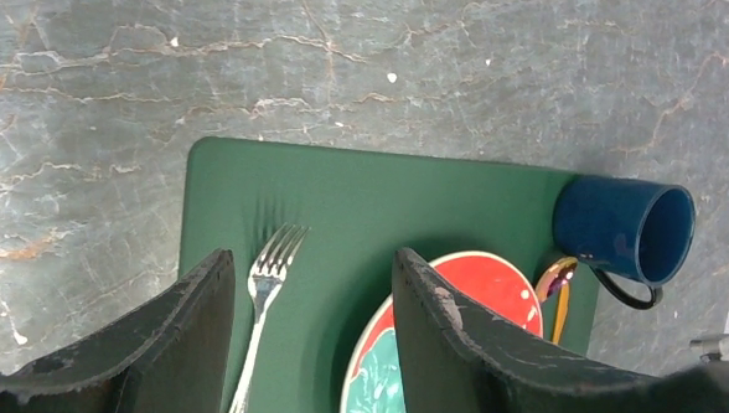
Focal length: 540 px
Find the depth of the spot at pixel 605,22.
52.0 cm
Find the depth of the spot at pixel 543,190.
51.0 cm
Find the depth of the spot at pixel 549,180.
51.2 cm
